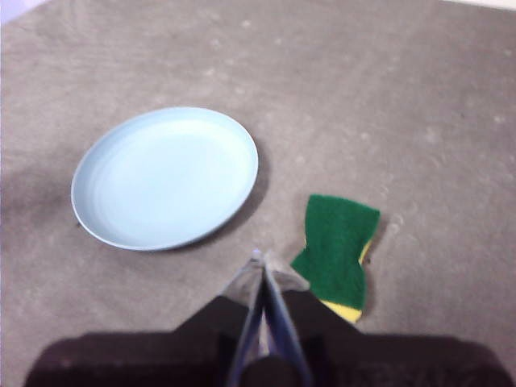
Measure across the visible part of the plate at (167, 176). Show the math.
Actual span ≈ 19.8 cm
Edge pixels: (74, 207), (256, 150)
Span in the image = √((256 - 74)² + (207 - 150)²) = 191 px
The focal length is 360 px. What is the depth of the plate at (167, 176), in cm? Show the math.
Distance = focal length × actual span / span in the image = 360 × 19.8 / 191 = 37.3 cm
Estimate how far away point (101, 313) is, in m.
0.33
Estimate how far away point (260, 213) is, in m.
0.38
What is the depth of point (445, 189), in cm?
37.7
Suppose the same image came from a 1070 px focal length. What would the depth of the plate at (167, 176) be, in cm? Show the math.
Distance = focal length × actual span / span in the image = 1070 × 19.8 / 191 = 110.9 cm
